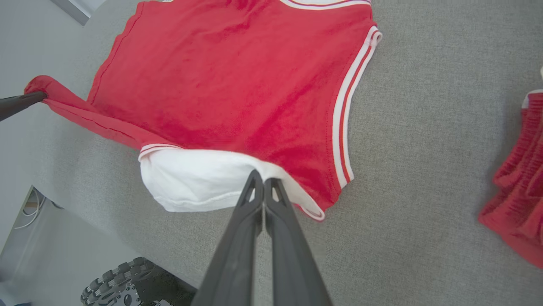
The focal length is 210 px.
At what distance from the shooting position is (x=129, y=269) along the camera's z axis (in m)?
0.459

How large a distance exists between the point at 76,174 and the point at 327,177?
15.29 inches

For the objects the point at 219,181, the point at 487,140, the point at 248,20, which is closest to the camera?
the point at 219,181

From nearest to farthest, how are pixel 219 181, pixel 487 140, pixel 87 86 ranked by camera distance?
pixel 219 181, pixel 487 140, pixel 87 86

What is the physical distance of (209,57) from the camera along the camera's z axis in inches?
10.87

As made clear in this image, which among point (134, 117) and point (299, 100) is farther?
point (134, 117)

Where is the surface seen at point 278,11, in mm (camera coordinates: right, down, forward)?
(11, -181, 265)

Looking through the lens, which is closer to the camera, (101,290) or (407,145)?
(407,145)

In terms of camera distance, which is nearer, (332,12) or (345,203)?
(345,203)

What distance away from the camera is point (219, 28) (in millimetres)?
286

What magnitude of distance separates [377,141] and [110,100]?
1.242ft

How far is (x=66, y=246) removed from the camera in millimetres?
844

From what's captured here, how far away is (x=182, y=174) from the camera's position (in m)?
0.141

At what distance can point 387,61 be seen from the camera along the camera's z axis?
210 millimetres

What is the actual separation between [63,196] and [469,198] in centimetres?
52.9

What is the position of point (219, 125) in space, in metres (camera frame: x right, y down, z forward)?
(-0.059, -0.031, 0.238)

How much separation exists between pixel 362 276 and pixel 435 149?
0.412 ft

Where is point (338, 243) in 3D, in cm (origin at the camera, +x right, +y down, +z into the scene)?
(6.0, 8.1, 18.4)

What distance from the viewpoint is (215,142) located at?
0.774 ft

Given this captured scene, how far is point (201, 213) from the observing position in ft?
0.766

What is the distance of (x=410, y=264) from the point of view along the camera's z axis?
0.542 feet

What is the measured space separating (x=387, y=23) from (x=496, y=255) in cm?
23.8

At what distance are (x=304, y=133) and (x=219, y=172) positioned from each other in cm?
10.5
